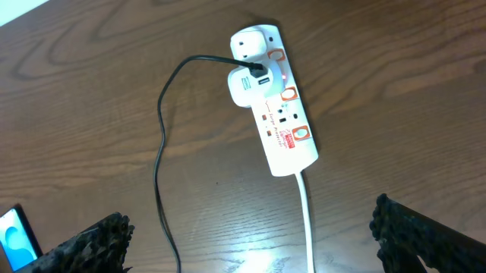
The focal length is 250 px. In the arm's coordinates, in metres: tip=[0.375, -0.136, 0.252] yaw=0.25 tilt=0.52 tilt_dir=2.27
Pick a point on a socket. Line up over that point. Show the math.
Socket: pixel (273, 107)
Going straight down, the gripper lands at: (285, 168)
Offset right in the picture ≈ -0.014 m
Offset up in the picture ≈ 0.081 m
Picture right, in the arm's axes = (cos(yaw), sin(yaw)) = (cos(0.25), sin(0.25)) = (0.969, 0.247)
Picture up, in the arm's axes = (-sin(yaw), cos(yaw)) = (-0.247, 0.969)
Move = offset right · picture right + offset up · picture up = -0.014 · (0.969, 0.247) + 0.081 · (-0.247, 0.969) = (-0.034, 0.075) m
New position = tip + move = (0.375, -0.136) + (-0.034, 0.075) = (0.341, -0.061) m
Length of the move = √((-0.034)² + 0.075²) = 0.082 m
Lined up before the move (within 0.02 m)? 0.082 ≥ 0.02, so no
